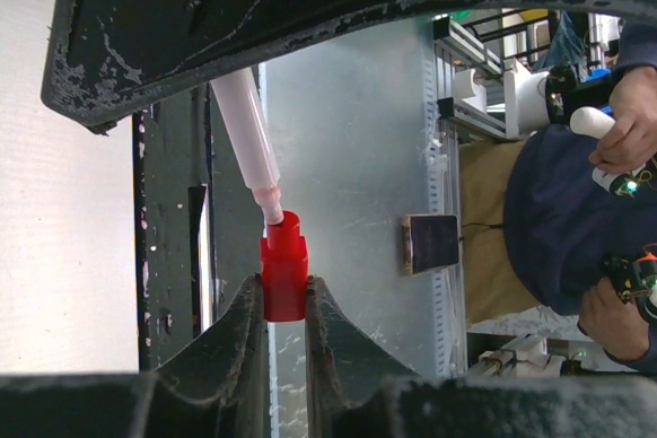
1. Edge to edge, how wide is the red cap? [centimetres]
roughly 1.2 cm
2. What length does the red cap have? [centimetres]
Best guess, 3.1 cm.
